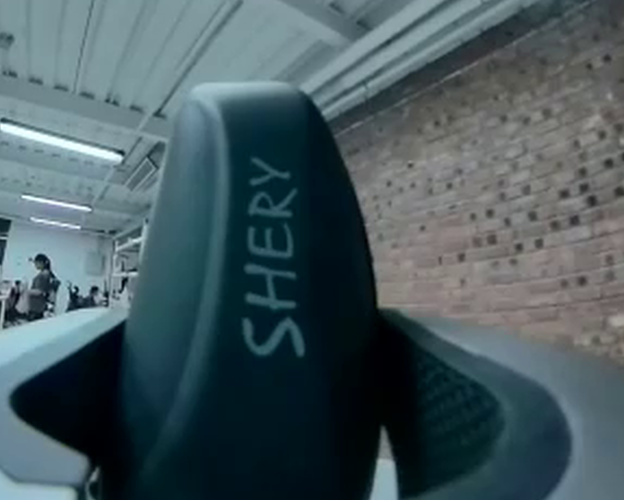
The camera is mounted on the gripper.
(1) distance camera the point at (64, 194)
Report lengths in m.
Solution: The estimated depth of the point at (64, 194) from the camera is 3.669 meters.
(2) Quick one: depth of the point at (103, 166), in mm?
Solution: From the lens, the point at (103, 166) is about 3478 millimeters away.
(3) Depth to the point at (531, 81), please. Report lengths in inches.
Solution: The point at (531, 81) lies at roughly 48.8 inches from the camera.
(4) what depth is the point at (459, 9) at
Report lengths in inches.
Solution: Relative to the camera, the point at (459, 9) sits at a depth of 46.0 inches.
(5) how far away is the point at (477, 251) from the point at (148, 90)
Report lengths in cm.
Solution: In the real scene, the point at (148, 90) and the point at (477, 251) are separated by 249.3 centimeters, point to point.
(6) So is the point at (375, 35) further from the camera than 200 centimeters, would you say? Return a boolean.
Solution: False
